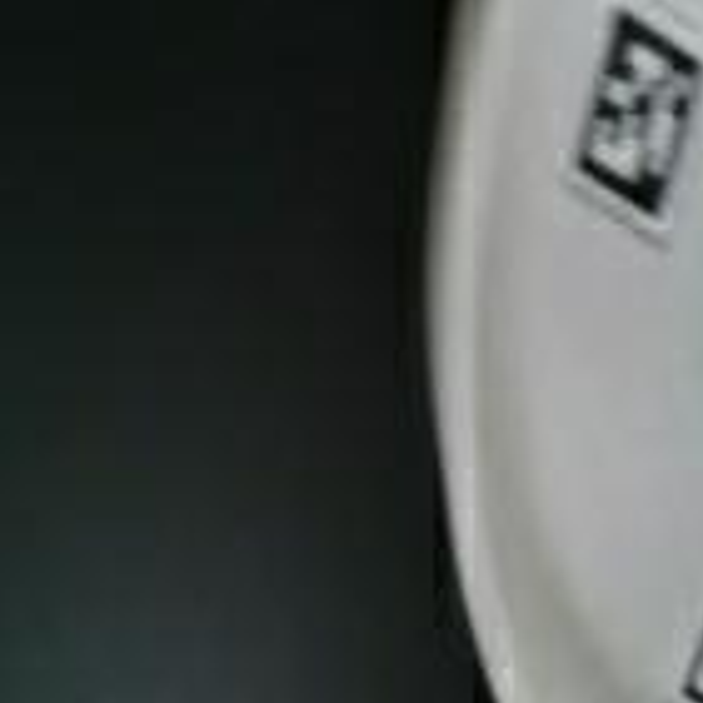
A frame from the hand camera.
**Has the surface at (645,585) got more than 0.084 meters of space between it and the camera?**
yes

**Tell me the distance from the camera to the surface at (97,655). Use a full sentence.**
The z-distance from the camera to the surface at (97,655) is 0.202 meters.

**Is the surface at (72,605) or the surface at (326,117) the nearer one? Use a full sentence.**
When the surface at (72,605) and the surface at (326,117) are compared by distance to the camera, the closer is the surface at (326,117).

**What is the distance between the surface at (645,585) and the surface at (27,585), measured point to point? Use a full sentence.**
The distance of the surface at (645,585) from the surface at (27,585) is about 0.152 meters.

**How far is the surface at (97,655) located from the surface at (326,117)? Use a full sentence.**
From the surface at (97,655) to the surface at (326,117) it is 0.099 meters.

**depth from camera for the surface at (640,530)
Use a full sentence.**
Looking through the camera, the surface at (640,530) is about 0.189 meters away.

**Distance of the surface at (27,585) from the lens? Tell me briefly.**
The depth of the surface at (27,585) is 0.195 meters.

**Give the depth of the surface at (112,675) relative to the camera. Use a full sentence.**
From where the picture was taken, the surface at (112,675) is about 0.204 meters away.

